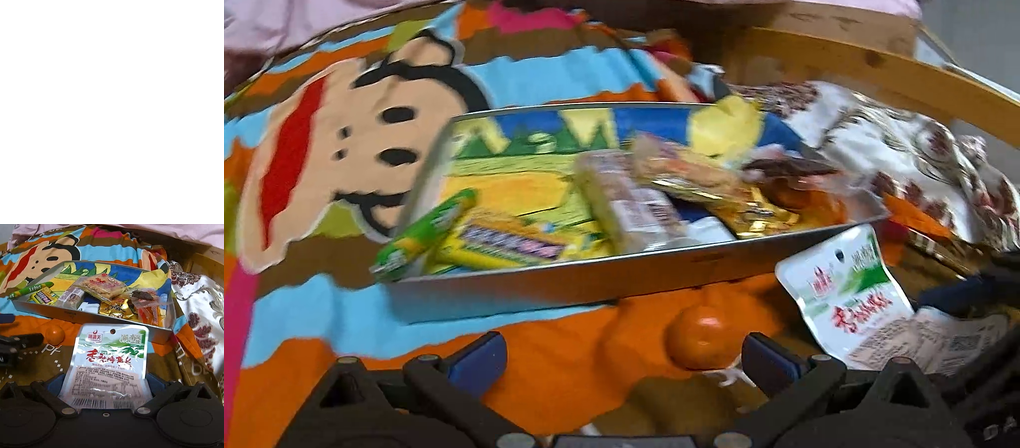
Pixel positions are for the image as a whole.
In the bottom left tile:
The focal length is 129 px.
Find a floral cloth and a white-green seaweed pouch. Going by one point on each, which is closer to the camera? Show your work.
Floral cloth: pixel (208, 310), depth ≈ 18.1 cm
White-green seaweed pouch: pixel (109, 360), depth ≈ 14.3 cm
Depths: 14.3 < 18.1
Closer to the camera: white-green seaweed pouch
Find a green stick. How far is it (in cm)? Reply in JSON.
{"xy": [30, 290], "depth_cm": 25.9}
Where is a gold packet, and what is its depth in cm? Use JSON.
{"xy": [115, 308], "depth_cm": 22.8}
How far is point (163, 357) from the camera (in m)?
0.17
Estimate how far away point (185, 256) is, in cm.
45.8
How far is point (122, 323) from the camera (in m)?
0.19
